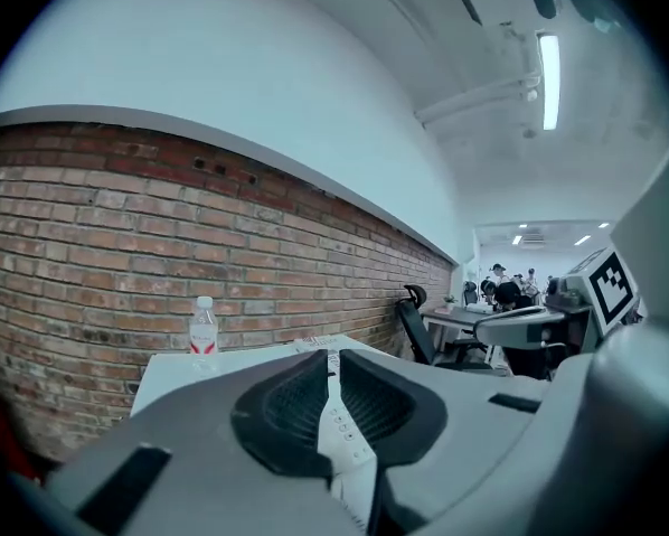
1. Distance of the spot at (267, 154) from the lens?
roughly 47.9 centimeters
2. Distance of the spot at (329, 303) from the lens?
roughly 80.4 centimeters
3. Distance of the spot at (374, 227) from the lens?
roughly 103.1 centimeters
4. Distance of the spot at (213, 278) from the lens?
roughly 47.9 centimeters
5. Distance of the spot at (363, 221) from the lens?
roughly 95.9 centimeters
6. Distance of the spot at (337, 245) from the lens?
roughly 83.0 centimeters
